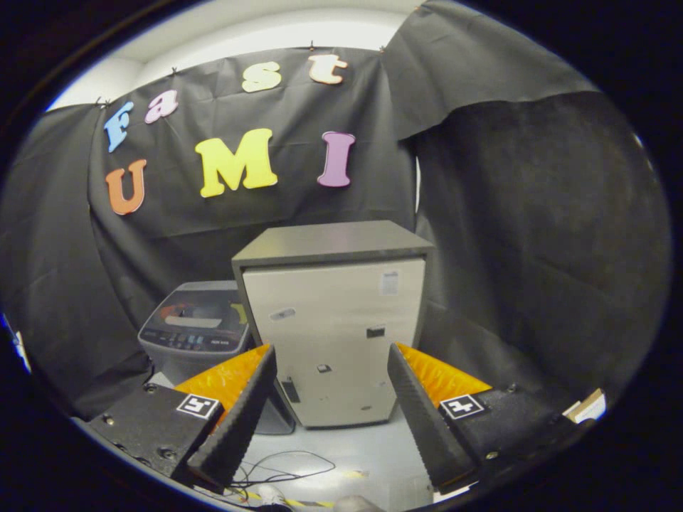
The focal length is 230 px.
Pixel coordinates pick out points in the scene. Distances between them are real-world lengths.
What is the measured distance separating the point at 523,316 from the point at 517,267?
17.4 cm

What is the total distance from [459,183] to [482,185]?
108mm

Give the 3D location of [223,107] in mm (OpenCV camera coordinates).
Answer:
(-538, -789, 719)

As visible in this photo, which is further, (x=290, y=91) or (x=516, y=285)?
(x=290, y=91)

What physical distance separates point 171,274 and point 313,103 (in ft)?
3.86

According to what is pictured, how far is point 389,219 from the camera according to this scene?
97.6 cm

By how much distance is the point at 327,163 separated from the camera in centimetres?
92.2

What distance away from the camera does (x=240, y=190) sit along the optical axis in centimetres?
88.6

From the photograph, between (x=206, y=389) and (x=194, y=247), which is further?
(x=194, y=247)

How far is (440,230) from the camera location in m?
0.86

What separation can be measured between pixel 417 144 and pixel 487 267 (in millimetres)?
656

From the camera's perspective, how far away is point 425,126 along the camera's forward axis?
0.72 meters

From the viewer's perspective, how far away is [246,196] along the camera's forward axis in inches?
35.47

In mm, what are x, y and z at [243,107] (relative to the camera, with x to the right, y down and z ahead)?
(-436, -773, 745)

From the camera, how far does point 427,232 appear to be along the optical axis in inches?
37.51

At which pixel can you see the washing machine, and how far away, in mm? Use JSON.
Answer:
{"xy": [196, 328], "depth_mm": 415}

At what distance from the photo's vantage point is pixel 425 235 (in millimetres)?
981

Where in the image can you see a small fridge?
[334,327]

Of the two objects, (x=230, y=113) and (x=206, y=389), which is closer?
(x=206, y=389)
